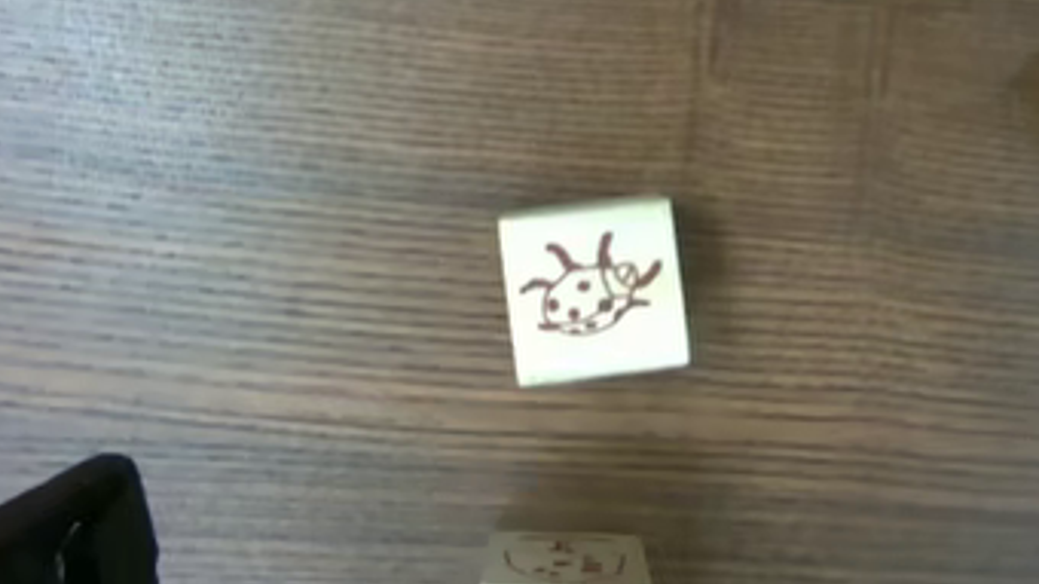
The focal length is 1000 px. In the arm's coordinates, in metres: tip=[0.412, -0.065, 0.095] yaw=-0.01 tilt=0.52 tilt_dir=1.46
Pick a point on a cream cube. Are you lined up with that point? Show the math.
Cream cube: pixel (597, 322)
Spot straight below the gripper: (606, 379)
Offset right in the image ≈ -0.002 m
Offset up in the image ≈ 0.010 m
Image right, in the arm's axes = (cos(yaw), sin(yaw)) = (cos(-0.01), sin(-0.01)) = (1.000, -0.010)
Image up, in the arm's axes = (-sin(yaw), cos(yaw)) = (0.010, 1.000)
Move = offset right × image right + offset up × image up = -0.002 × (1.000, -0.010) + 0.010 × (0.010, 1.000) = (-0.002, 0.010) m
New position = tip + move = (0.412, -0.065) + (-0.002, 0.010) = (0.410, -0.055) m
Distance to move = √((-0.002)² + 0.010²) = 0.010 m
Lined up (within 0.02 m)? 0.010 < 0.02, so yes
